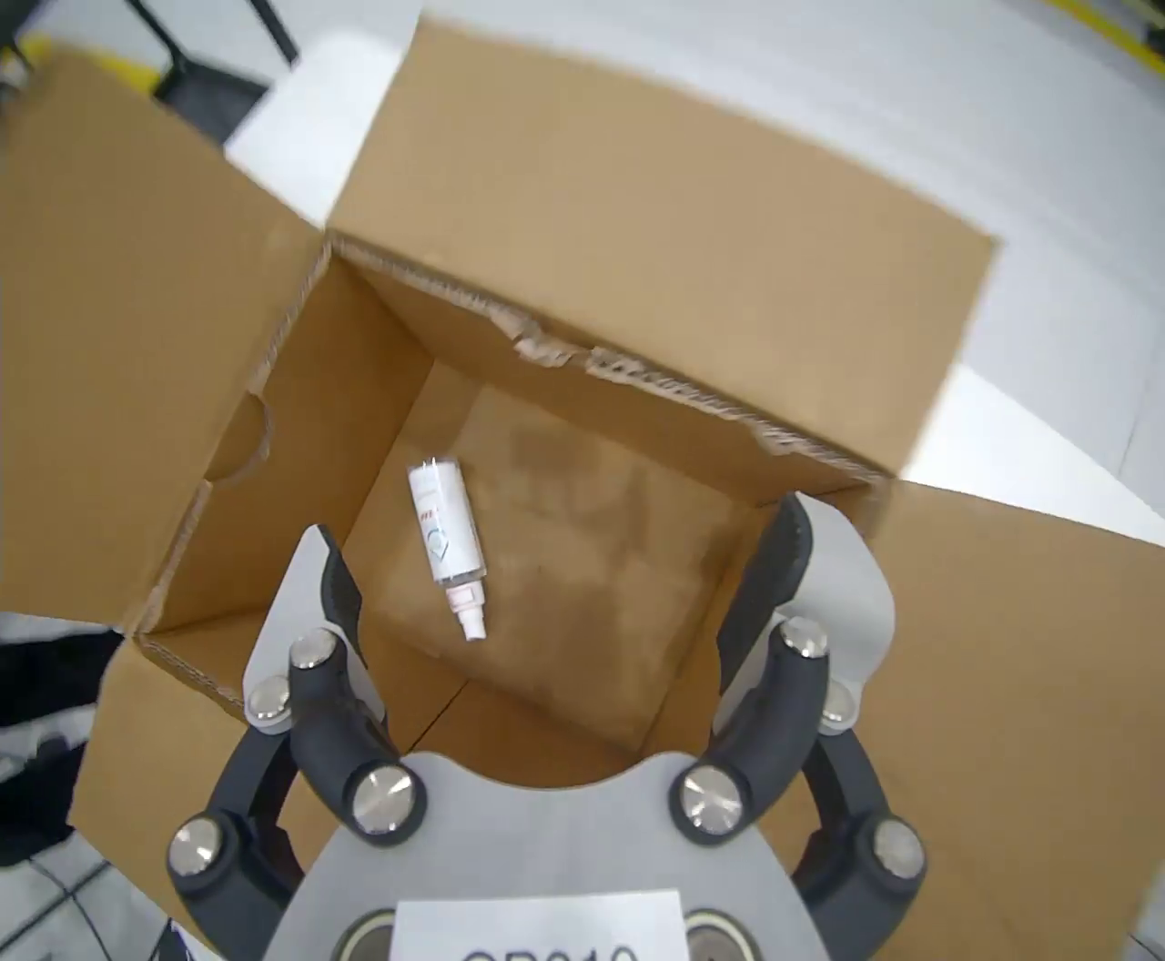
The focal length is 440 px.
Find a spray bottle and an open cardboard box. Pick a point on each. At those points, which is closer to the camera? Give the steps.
Spray bottle: pixel (447, 533), depth ≈ 31.5 cm
Open cardboard box: pixel (636, 228), depth ≈ 20.5 cm
Depths: 20.5 < 31.5
Closer to the camera: open cardboard box
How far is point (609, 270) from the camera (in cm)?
20.6
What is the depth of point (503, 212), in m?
0.210
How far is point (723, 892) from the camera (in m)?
0.050
